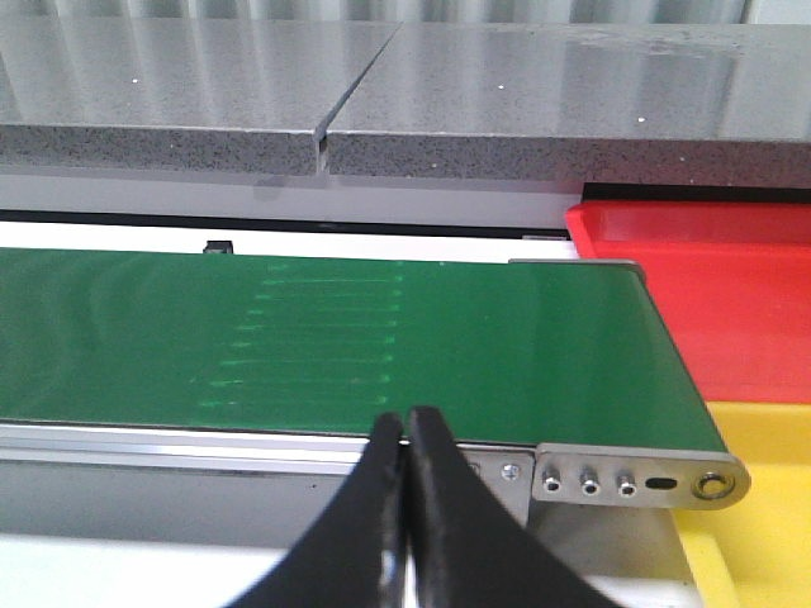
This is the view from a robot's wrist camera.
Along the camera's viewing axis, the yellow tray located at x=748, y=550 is 282 mm out.
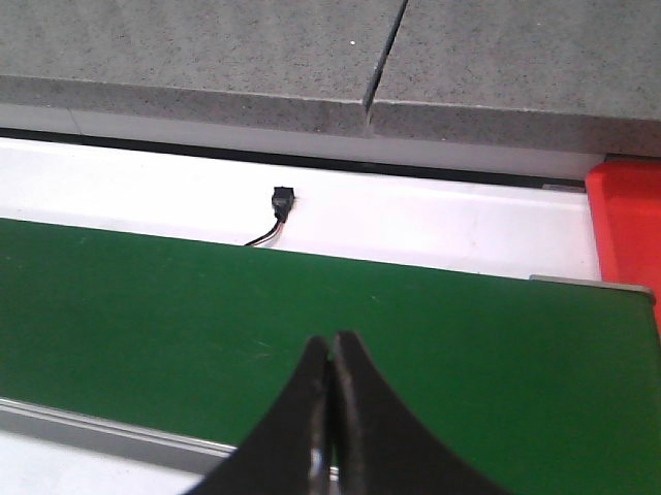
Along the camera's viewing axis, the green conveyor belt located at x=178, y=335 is 349 mm out.
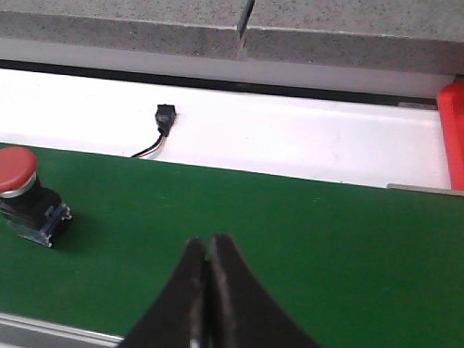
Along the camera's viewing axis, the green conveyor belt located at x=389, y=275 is 305 mm out.
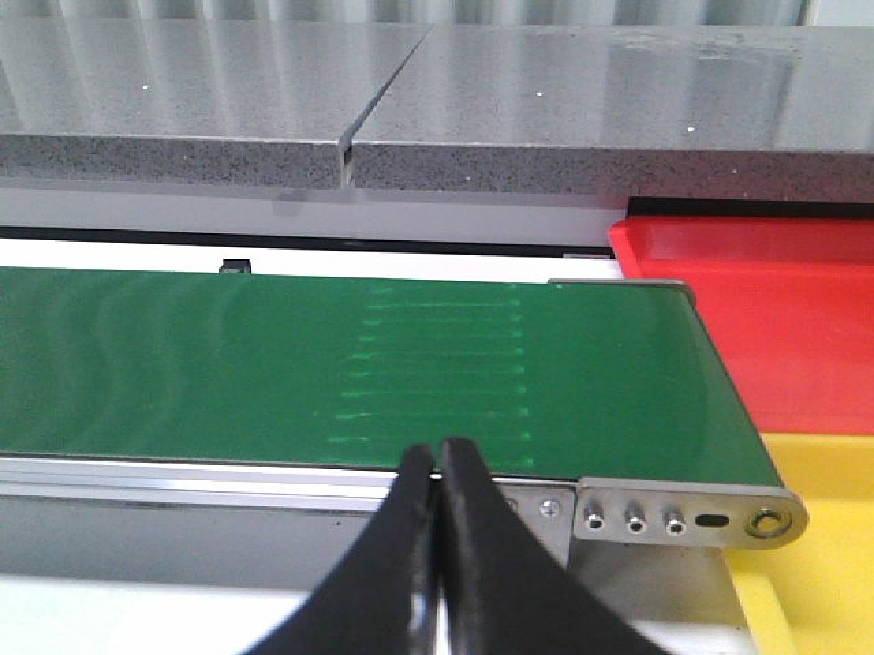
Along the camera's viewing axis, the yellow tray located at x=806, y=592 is 283 mm out.
